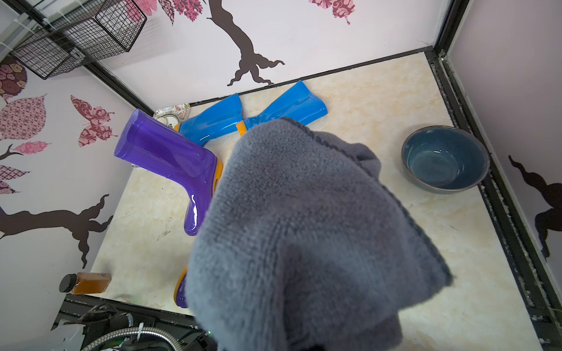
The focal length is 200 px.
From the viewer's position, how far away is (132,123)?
48.0 cm

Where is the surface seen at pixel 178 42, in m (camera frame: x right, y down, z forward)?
(-0.337, -0.417, 0.689)

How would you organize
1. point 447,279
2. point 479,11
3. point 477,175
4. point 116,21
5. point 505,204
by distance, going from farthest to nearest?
1. point 116,21
2. point 479,11
3. point 505,204
4. point 477,175
5. point 447,279

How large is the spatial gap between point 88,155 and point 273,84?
75.4 centimetres

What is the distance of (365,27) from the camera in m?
0.603

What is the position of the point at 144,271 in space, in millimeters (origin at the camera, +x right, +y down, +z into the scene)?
(-400, 292, 605)

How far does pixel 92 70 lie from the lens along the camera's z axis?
764 millimetres

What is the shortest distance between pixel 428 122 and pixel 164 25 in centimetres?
83.9

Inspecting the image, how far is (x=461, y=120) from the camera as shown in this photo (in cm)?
50.7

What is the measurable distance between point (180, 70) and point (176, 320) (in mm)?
789

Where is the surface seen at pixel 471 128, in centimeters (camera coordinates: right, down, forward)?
(51.5, -10.2, 51.3)

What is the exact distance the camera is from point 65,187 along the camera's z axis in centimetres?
67.8

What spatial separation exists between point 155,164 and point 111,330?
0.385 metres

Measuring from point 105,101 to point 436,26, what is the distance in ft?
3.980

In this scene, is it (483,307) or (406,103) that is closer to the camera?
(483,307)

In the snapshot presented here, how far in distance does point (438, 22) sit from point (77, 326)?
116.0cm

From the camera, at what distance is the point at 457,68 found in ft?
1.915

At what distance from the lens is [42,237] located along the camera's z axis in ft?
2.031

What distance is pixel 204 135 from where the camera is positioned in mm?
742

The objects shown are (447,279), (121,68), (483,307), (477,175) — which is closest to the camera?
(447,279)

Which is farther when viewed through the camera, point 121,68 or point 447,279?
point 121,68

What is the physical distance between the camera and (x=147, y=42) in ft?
2.289

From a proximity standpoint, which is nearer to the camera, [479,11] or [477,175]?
[477,175]
